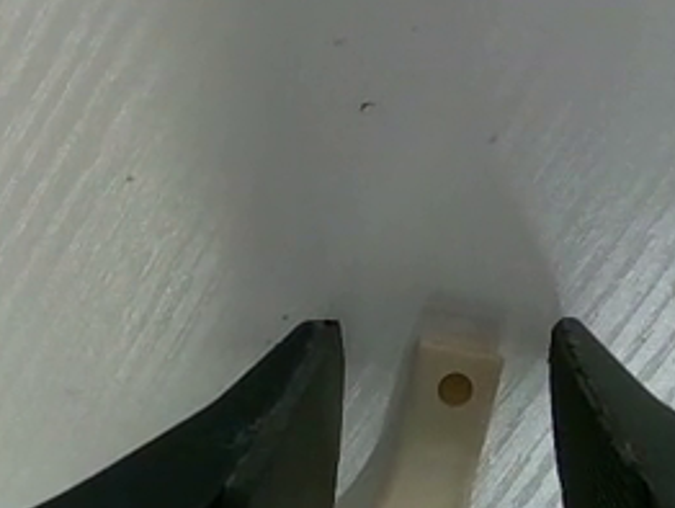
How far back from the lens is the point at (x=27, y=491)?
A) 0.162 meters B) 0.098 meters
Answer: A
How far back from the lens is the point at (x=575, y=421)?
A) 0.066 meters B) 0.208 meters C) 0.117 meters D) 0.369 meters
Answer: C
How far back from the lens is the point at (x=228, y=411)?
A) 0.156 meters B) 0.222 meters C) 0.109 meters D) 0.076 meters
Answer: C
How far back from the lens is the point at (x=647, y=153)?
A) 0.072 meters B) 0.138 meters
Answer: B
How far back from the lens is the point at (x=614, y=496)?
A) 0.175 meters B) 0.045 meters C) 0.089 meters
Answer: C
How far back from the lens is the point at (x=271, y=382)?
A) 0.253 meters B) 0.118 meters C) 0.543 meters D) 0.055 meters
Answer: B
